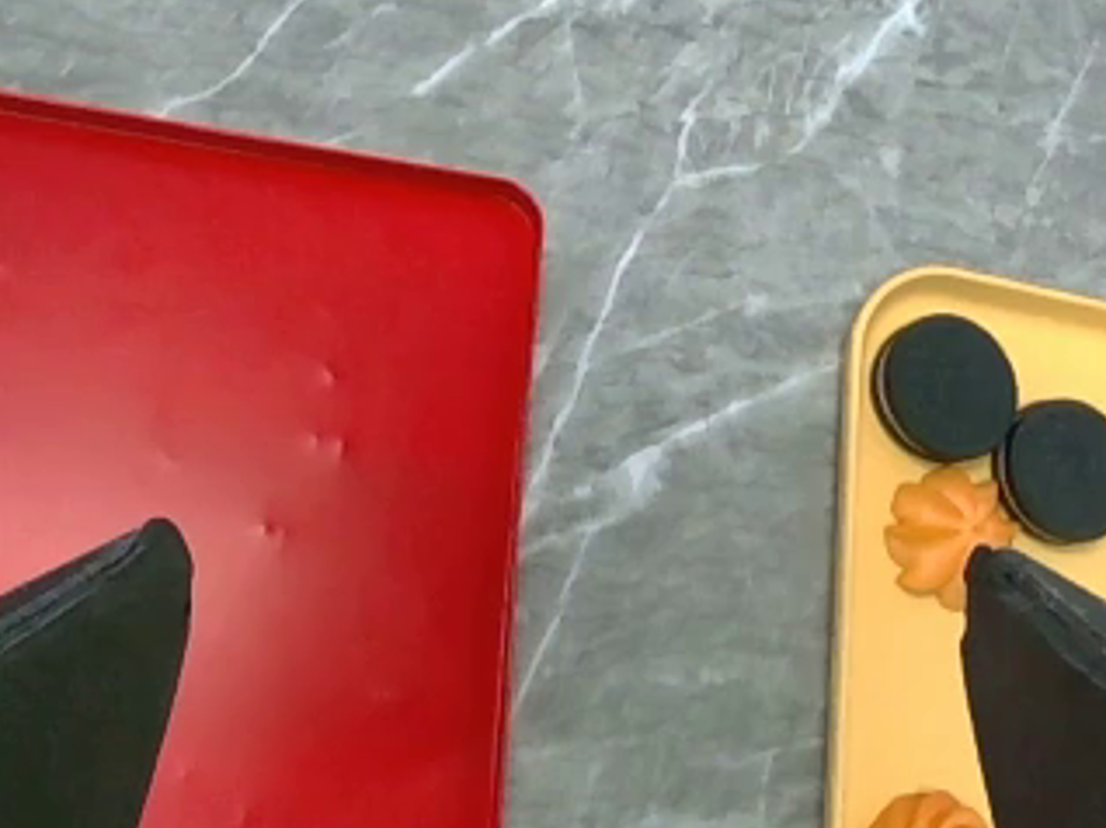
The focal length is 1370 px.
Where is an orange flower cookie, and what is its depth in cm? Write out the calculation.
Position in the image: (951, 513)
Endpoints: (902, 586), (977, 482)
Apparent size = √((977 − 902)² + (586 − 482)²) = 128 px
Physical size ≈ 4.0 cm
Distance = focal length × physical size ÷ apparent size = 1370 × 4.0 ÷ 128 = 42.8 cm
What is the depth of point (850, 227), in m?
0.43
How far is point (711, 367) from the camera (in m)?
0.41
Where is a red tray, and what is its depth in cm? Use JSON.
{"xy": [29, 328], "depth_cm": 35.3}
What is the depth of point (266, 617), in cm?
35.1
